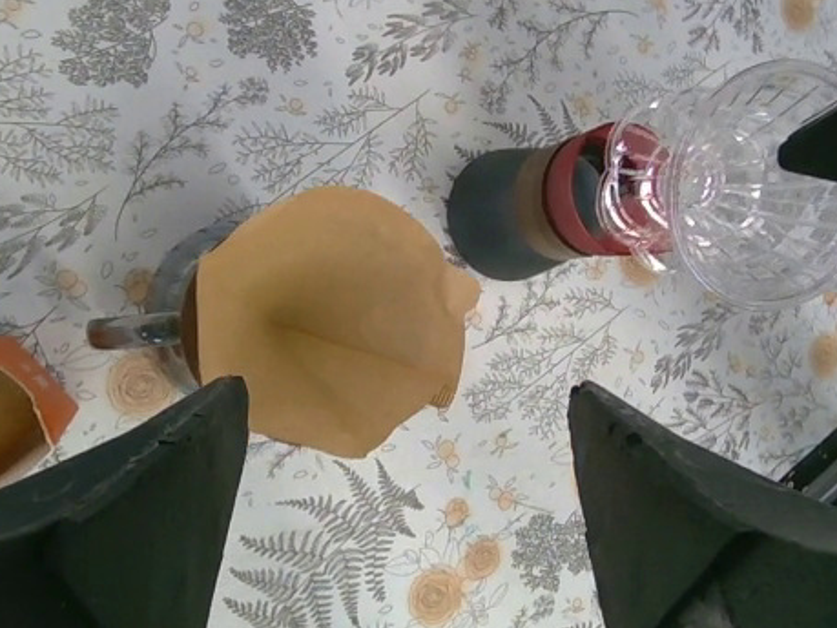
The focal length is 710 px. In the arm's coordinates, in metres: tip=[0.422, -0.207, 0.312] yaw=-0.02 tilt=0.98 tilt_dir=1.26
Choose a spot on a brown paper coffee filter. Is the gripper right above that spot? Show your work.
Brown paper coffee filter: at (330, 300)
Where the gripper would land: (264, 363)
Error right in the image ≈ 0.034 m
Error up in the image ≈ 0.027 m
Image right, in the arm's axes = (cos(yaw), sin(yaw)) = (cos(-0.02), sin(-0.02)) = (1.000, -0.020)
Image up, in the arm's axes = (-sin(yaw), cos(yaw)) = (0.020, 1.000)
Move = error right × image right + error up × image up = 0.034 × (1.000, -0.020) + 0.027 × (0.020, 1.000) = (0.035, 0.026) m
Goal = tip + move = (0.422, -0.207) + (0.035, 0.026) = (0.457, -0.181) m
Distance to move = √(0.035² + 0.026²) = 0.044 m
Lined up (within 0.02 m)? 0.044 ≥ 0.02, so no
